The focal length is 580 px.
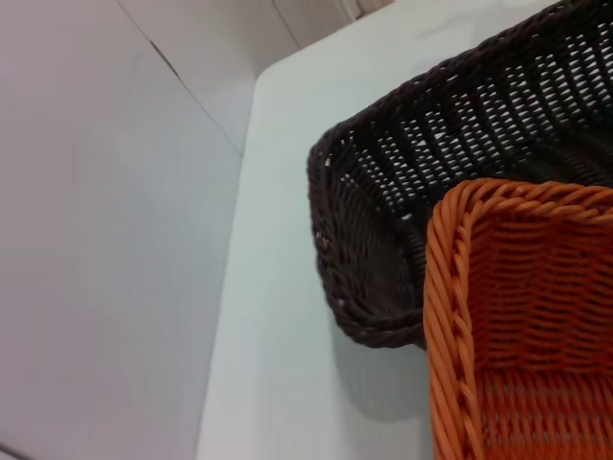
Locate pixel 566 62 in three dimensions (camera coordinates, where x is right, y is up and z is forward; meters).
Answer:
(0.217, 0.138, 0.480)

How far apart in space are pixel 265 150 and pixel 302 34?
1.424 ft

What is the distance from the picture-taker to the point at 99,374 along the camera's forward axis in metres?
0.422

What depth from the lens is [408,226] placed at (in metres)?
0.540

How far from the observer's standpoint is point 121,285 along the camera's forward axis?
0.473 metres

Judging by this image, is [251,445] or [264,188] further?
[264,188]

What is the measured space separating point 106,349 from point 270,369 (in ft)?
0.483

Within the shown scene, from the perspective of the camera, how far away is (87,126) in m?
0.494

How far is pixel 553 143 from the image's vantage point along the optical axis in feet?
1.657

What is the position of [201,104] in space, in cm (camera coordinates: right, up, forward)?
(-12.0, 15.6, 71.3)

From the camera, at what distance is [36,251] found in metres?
0.402

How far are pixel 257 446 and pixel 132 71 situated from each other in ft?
1.232

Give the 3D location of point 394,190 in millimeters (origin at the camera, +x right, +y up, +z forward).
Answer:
(87, 39, 542)

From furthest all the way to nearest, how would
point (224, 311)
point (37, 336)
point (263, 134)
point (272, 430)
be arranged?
point (263, 134) > point (224, 311) > point (272, 430) > point (37, 336)

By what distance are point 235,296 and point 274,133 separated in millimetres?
267

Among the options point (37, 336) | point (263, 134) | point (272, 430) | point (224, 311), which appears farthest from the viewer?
point (263, 134)

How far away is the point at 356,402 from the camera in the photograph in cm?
44.9

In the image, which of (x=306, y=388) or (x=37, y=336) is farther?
(x=306, y=388)

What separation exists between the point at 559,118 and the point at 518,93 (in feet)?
0.136

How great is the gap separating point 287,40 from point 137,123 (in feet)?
2.124

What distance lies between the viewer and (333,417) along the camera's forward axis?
452 millimetres

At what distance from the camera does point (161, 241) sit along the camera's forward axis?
21.42 inches

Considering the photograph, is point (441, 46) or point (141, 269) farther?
point (441, 46)
